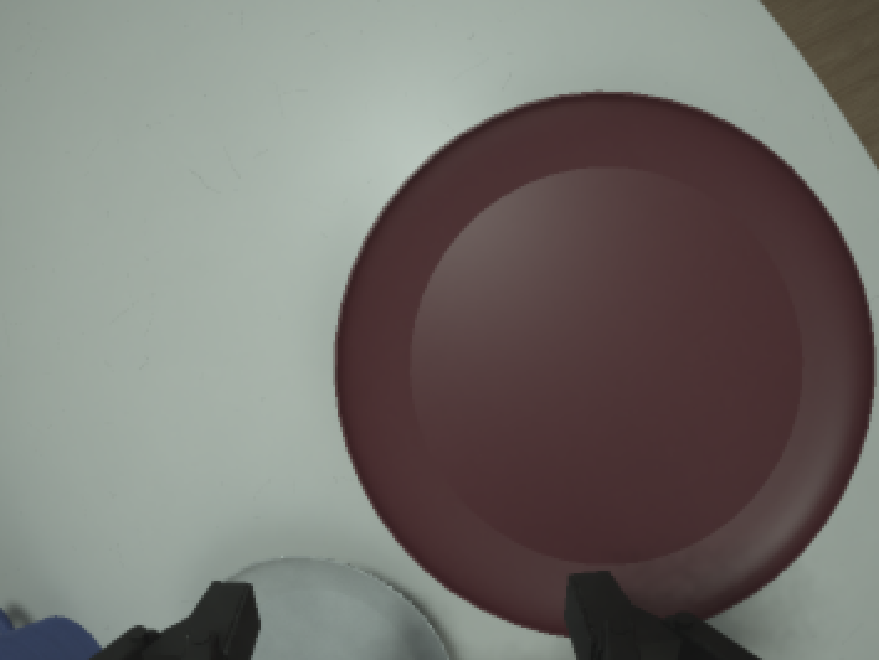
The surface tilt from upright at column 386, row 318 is 70°.
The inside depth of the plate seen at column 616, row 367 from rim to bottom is 15 millimeters.
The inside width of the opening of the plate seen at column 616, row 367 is 224 millimeters.
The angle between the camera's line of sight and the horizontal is 80°.
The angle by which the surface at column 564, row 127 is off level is 25°.
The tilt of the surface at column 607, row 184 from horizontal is 0°.
